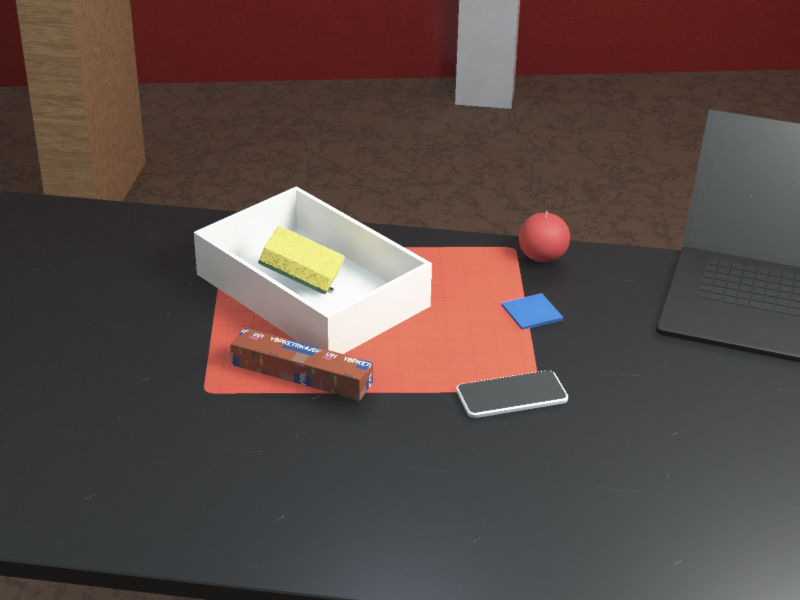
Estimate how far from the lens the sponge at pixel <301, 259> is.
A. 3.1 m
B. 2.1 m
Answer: B
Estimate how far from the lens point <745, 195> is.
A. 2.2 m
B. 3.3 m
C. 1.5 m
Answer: A
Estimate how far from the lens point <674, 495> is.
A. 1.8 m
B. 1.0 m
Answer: A
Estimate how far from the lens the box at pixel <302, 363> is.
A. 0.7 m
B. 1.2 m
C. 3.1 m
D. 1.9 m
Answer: D
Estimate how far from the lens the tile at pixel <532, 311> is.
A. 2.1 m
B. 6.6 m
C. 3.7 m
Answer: A
